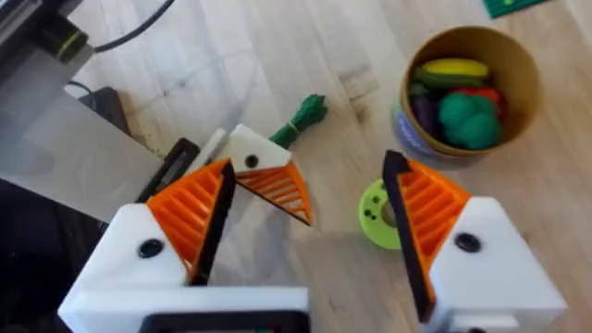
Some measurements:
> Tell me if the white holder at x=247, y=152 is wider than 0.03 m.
Yes
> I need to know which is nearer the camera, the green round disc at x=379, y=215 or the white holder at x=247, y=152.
The white holder
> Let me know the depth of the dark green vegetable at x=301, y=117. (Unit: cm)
42.6 cm
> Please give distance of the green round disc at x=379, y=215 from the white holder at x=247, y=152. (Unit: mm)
205 mm
